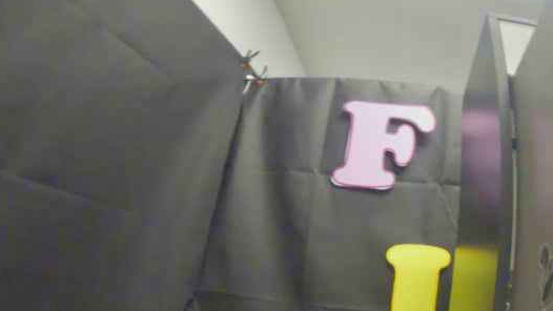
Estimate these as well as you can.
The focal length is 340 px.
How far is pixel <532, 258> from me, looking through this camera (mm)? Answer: 243 mm
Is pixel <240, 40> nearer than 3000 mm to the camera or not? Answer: Yes
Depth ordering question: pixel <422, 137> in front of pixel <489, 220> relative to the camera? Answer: No
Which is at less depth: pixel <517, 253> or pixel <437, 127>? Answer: Pixel <517, 253>
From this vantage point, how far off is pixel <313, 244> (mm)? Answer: 889 mm
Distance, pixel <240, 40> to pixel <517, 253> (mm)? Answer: 1972 mm
